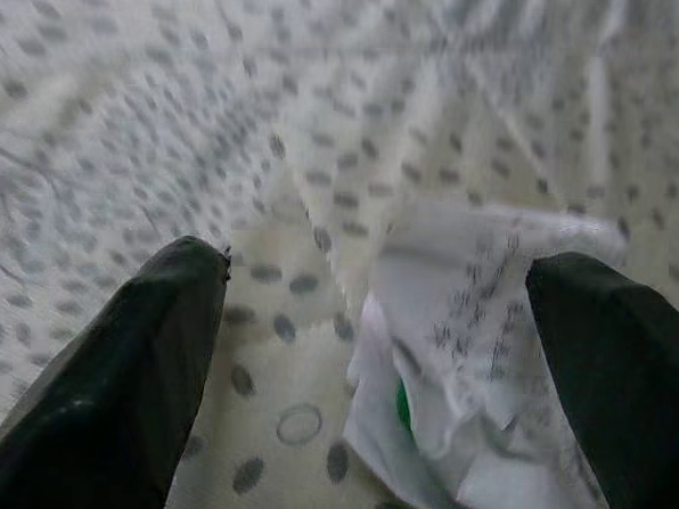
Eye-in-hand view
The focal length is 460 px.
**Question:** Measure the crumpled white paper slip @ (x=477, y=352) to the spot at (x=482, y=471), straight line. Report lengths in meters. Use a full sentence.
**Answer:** The actual distance between the crumpled white paper slip @ (x=477, y=352) and the spot at (x=482, y=471) is close to 0.025 meters.

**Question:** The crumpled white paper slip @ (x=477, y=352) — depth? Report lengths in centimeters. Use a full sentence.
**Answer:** The crumpled white paper slip @ (x=477, y=352) is at a depth of 10.7 centimeters.

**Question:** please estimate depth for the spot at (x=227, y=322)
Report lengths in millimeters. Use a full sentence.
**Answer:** From the viewpoint of this photo, the spot at (x=227, y=322) is 118 millimeters away.

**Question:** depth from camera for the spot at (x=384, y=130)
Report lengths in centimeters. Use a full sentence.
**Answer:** The z-distance from the camera to the spot at (x=384, y=130) is 16.9 centimeters.

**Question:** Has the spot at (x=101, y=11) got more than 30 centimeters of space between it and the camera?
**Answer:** no

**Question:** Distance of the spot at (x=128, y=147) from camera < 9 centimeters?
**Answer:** no

